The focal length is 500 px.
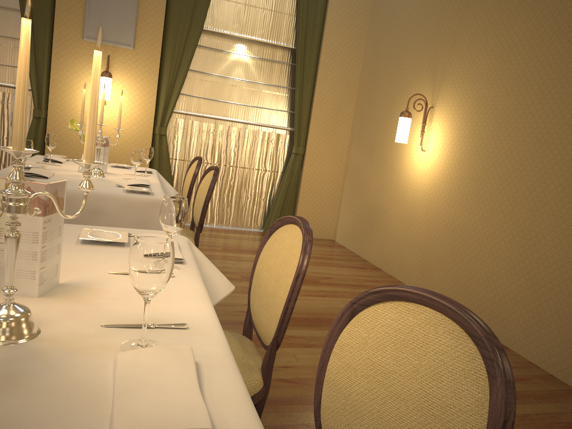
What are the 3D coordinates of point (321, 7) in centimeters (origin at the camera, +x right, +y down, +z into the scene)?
(42, -246, 589)

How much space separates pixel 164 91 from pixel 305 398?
4.16 meters

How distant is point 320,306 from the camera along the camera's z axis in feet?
12.3

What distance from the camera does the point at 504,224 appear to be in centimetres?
362

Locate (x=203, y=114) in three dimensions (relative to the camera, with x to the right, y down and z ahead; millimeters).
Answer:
(-984, -1190, 5879)

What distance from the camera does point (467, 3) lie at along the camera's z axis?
168 inches

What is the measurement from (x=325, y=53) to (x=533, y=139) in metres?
3.18

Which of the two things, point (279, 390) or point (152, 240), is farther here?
point (279, 390)

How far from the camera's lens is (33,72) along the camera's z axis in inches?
203

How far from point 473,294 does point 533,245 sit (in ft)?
2.28

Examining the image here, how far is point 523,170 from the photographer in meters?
3.49

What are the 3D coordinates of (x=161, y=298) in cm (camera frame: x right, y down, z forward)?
(-33, 22, 129)

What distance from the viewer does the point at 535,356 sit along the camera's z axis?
325 cm

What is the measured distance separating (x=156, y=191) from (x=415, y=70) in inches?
120

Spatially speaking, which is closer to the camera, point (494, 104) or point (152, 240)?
point (152, 240)

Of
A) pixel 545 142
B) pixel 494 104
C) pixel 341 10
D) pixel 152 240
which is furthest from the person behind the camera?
pixel 341 10

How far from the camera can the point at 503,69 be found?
378 centimetres

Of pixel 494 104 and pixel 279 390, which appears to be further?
pixel 494 104

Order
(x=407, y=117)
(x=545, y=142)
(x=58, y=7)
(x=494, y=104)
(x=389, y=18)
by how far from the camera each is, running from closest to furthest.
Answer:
(x=545, y=142) < (x=494, y=104) < (x=407, y=117) < (x=58, y=7) < (x=389, y=18)

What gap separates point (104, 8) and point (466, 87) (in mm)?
3736

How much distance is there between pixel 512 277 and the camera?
3.50 metres

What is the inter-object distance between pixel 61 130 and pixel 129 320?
4.79m

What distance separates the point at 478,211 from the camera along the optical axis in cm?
390
